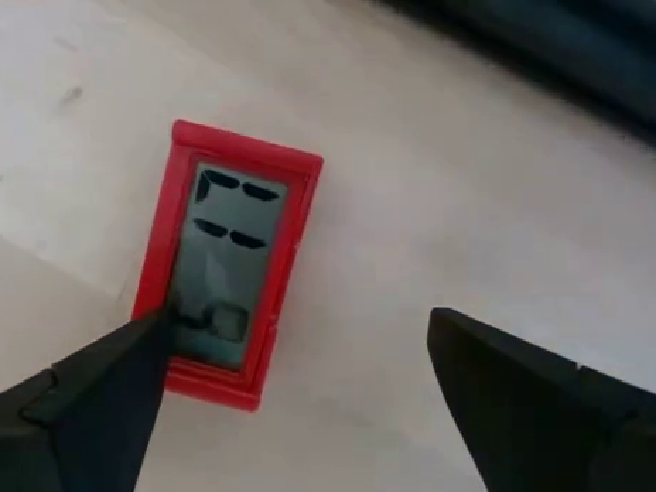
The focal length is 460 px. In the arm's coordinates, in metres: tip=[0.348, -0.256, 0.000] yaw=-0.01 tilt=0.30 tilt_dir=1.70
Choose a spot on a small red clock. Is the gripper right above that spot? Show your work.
Small red clock: at (239, 181)
Spot straight below the gripper: (303, 321)
Gap right in the picture ≈ -0.015 m
Gap up in the picture ≈ 0.035 m
Picture right, in the arm's axes = (cos(yaw), sin(yaw)) = (cos(-0.01), sin(-0.01)) = (1.000, -0.010)
Picture up, in the arm's axes = (-sin(yaw), cos(yaw)) = (0.010, 1.000)
Move = gap right * picture right + gap up * picture up = -0.015 * (1.000, -0.010) + 0.035 * (0.010, 1.000) = (-0.015, 0.035) m
Goal = tip + move = (0.348, -0.256) + (-0.015, 0.035) = (0.333, -0.221) m
Length of the move = sqrt((-0.015)^2 + 0.035^2) = 0.038 m
Lined up (within 0.02 m)? 0.038 >= 0.02, so no
